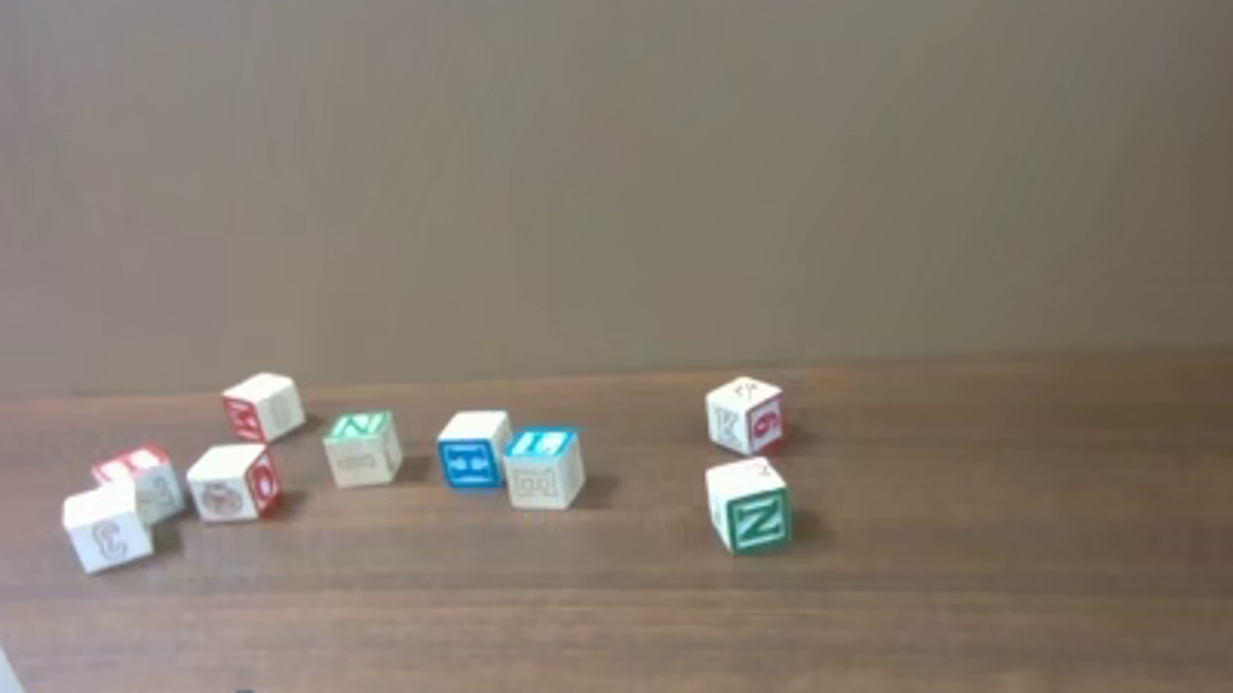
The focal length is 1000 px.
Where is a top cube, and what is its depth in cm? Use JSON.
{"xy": [746, 406], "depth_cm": 52.6}
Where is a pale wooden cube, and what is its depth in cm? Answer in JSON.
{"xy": [237, 476], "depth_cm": 50.4}
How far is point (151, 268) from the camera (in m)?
0.66
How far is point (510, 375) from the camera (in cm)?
66.3
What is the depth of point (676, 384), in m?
0.63
